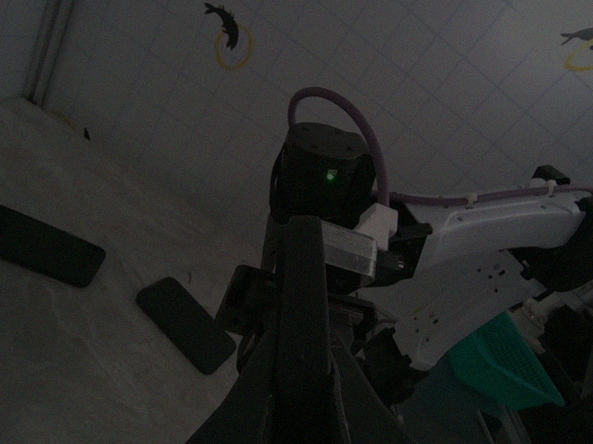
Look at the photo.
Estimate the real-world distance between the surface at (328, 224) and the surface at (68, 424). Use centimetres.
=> They're about 34.3 cm apart.
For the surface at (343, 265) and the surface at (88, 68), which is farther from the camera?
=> The surface at (88, 68) is more distant.
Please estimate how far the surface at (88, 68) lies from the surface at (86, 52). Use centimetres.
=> 2.8 cm
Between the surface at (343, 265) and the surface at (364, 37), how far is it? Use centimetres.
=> approx 58.5 cm
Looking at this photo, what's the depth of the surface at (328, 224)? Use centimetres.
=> Close to 18.4 cm.
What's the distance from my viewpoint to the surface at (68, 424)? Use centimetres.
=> The camera is 34.4 cm from the surface at (68, 424).
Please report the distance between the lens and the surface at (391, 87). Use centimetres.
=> It's roughly 67.0 cm from the lens.
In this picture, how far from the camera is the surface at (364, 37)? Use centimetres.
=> Depth: 63.8 cm.
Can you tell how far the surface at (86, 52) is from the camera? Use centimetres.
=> 68.9 cm, roughly.
